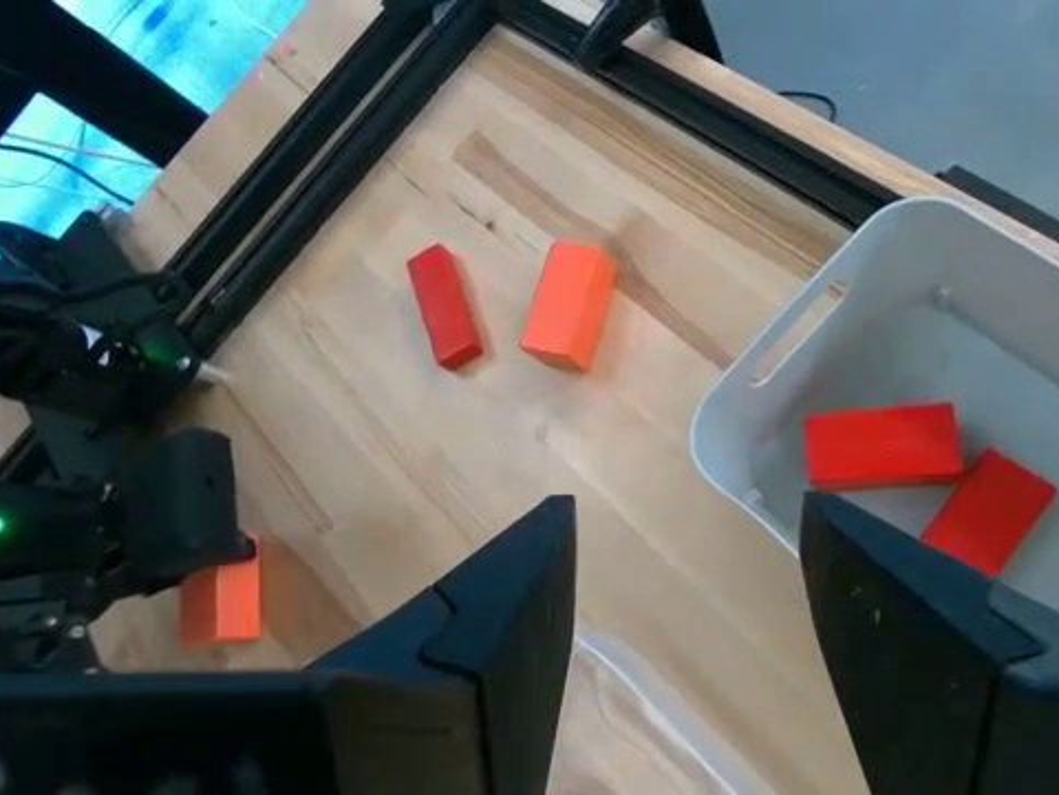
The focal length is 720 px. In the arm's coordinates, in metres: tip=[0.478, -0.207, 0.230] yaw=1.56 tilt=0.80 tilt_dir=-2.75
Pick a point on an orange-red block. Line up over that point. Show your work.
Orange-red block: at (435, 279)
Spot straight below the gripper: (850, 617)
Error right in the picture ≈ -0.214 m
Error up in the picture ≈ 0.193 m
Picture right, in the arm's axes = (cos(yaw), sin(yaw)) = (cos(1.56), sin(1.56)) = (0.011, 1.000)
Picture up, in the arm's axes = (-sin(yaw), cos(yaw)) = (-1.000, 0.011)
Move = error right × picture right + error up × picture up = -0.214 × (0.011, 1.000) + 0.193 × (-1.000, 0.011) = (-0.195, -0.212) m
Goal = tip + move = (0.478, -0.207) + (-0.195, -0.212) = (0.283, -0.419) m
Length of the move = √((-0.195)² + (-0.212)²) = 0.288 m
Already lined up (within 0.02 m)? 0.288 ≥ 0.02, so no
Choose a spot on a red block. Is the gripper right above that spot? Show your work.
Red block: at (1000, 497)
Spot straight below the gripper: (850, 617)
Error right in the picture ≈ 0.065 m
Error up in the picture ≈ 0.044 m
Picture right, in the arm's axes = (cos(yaw), sin(yaw)) = (cos(1.56), sin(1.56)) = (0.011, 1.000)
Picture up, in the arm's axes = (-sin(yaw), cos(yaw)) = (-1.000, 0.011)
Move = error right × picture right + error up × picture up = 0.065 × (0.011, 1.000) + 0.044 × (-1.000, 0.011) = (-0.043, 0.065) m
Goal = tip + move = (0.478, -0.207) + (-0.043, 0.065) = (0.435, -0.142) m
Length of the move = √((-0.043)² + 0.065²) = 0.078 m
Lined up (within 0.02 m)? 0.078 ≥ 0.02, so no
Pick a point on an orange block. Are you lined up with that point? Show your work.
Orange block: at (568, 308)
Spot straight below the gripper: (850, 617)
Error right in the picture ≈ -0.122 m
Error up in the picture ≈ 0.153 m
Picture right, in the arm's axes = (cos(yaw), sin(yaw)) = (cos(1.56), sin(1.56)) = (0.011, 1.000)
Picture up, in the arm's axes = (-sin(yaw), cos(yaw)) = (-1.000, 0.011)
Move = error right × picture right + error up × picture up = -0.122 × (0.011, 1.000) + 0.153 × (-1.000, 0.011) = (-0.154, -0.120) m
Goal = tip + move = (0.478, -0.207) + (-0.154, -0.120) = (0.324, -0.327) m
Length of the move = √((-0.154)² + (-0.120)²) = 0.195 m
Lined up (within 0.02 m)? 0.195 ≥ 0.02, so no
